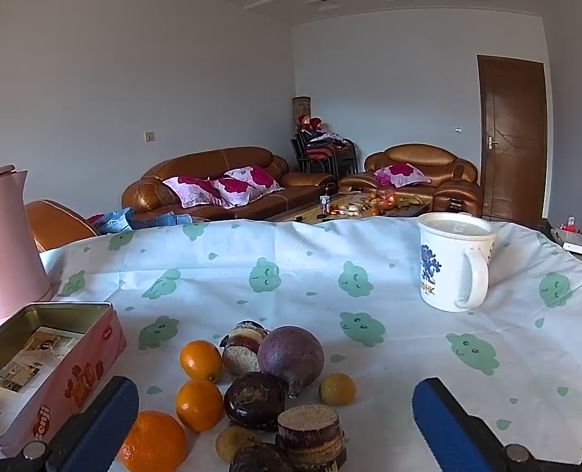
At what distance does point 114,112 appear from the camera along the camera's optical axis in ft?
8.092

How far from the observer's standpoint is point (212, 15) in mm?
3172

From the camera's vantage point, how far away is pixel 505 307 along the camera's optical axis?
0.329m

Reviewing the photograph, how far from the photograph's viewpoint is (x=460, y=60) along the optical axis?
10.894 feet

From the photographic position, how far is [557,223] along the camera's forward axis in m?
2.912

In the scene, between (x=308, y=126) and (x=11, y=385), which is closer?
(x=11, y=385)

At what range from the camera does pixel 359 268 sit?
0.444m

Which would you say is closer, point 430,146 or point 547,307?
point 547,307

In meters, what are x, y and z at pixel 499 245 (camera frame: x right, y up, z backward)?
(0.310, -0.003, -0.427)

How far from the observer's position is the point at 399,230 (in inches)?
18.53

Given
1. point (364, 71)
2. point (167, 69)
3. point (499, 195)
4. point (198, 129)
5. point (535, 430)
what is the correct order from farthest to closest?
point (364, 71) > point (499, 195) > point (198, 129) > point (167, 69) > point (535, 430)

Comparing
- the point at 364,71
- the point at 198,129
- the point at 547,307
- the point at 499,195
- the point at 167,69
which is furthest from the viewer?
the point at 364,71

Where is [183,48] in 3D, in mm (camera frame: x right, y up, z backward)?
(-1071, 2006, -2958)

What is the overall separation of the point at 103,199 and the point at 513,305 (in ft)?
9.359

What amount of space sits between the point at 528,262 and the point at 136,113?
121.09 inches

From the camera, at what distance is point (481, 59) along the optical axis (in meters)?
3.176

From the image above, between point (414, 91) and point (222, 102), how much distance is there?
7.666 ft

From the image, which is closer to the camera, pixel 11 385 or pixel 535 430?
pixel 535 430

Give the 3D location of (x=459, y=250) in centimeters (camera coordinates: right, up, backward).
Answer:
(17.7, -1.1, -31.7)

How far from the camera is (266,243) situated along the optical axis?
0.479 metres

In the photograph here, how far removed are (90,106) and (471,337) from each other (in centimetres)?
295.3

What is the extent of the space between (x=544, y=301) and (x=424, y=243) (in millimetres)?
165

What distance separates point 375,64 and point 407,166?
1.610 metres
